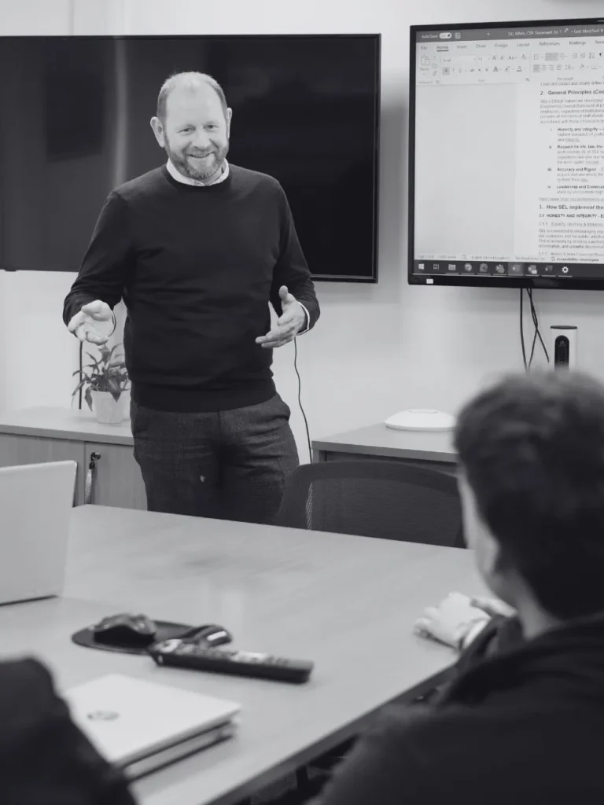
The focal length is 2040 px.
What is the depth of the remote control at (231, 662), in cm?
258.4
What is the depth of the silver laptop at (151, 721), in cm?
218.4
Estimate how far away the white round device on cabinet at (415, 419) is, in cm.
644.5
